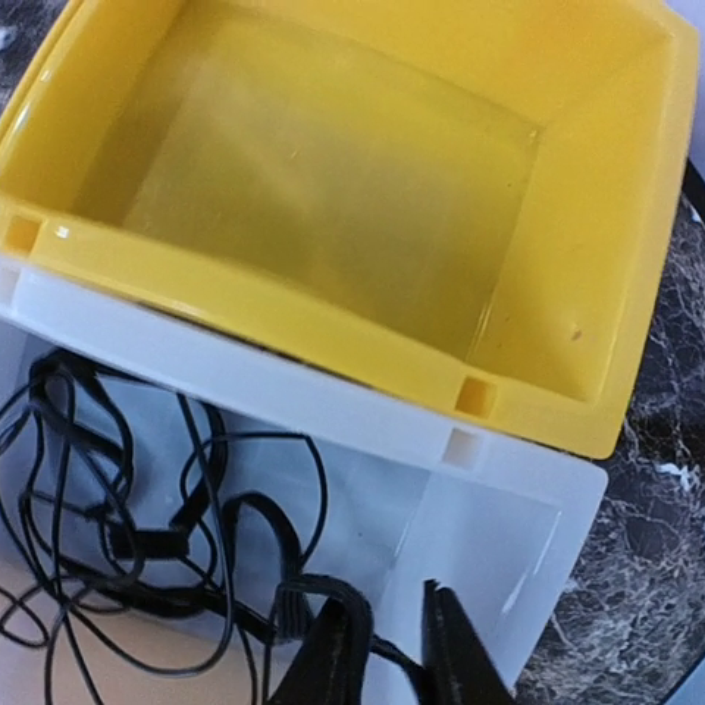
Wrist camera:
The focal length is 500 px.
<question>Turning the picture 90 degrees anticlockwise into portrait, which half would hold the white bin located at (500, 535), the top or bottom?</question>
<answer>Top.</answer>
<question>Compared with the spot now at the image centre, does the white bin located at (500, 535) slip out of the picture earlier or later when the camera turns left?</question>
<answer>Earlier.</answer>
